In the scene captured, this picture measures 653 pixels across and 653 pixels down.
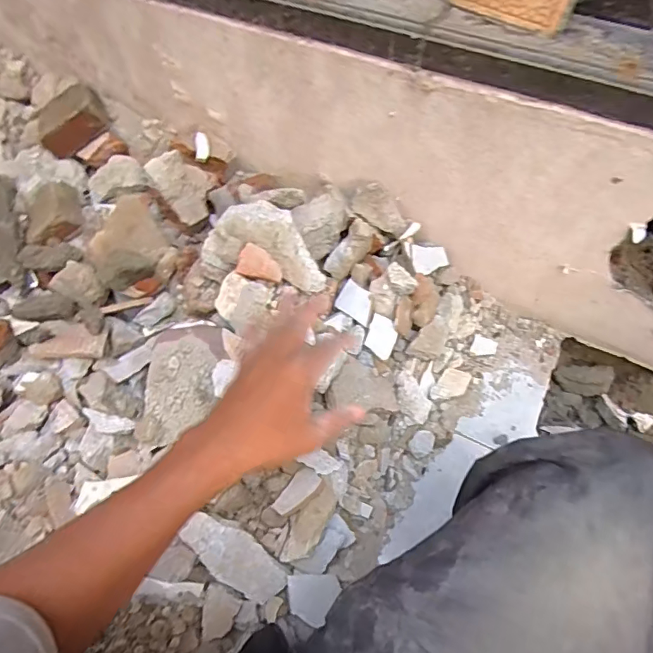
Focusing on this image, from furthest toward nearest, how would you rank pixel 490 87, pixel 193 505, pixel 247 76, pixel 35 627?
pixel 247 76
pixel 490 87
pixel 193 505
pixel 35 627

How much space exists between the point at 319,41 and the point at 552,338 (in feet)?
1.794

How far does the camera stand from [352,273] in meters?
0.697

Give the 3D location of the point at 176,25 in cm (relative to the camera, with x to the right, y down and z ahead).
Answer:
(-20.9, -41.8, 66.0)

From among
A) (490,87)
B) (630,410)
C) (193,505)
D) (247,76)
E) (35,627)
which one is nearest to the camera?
(35,627)

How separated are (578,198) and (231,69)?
49.5 centimetres

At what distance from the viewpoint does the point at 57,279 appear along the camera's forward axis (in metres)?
0.670

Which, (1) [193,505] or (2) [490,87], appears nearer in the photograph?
(1) [193,505]

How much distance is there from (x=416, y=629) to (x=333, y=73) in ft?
1.982

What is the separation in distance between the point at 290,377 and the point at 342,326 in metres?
0.268

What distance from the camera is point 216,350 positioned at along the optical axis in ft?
2.000

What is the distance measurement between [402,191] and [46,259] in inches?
20.69

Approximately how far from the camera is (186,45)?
675mm

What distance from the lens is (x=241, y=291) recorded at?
0.620 meters

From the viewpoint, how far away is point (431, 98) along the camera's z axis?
0.567 meters

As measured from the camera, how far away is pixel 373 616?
1.306ft

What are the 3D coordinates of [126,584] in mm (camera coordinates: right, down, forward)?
(-149, 193, 355)

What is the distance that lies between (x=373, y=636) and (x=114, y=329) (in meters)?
0.497

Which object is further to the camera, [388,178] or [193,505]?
[388,178]

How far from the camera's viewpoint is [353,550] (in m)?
0.593

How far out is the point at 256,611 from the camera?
1.745 feet

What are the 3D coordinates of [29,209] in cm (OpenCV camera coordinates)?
(-44.5, -17.6, 71.3)
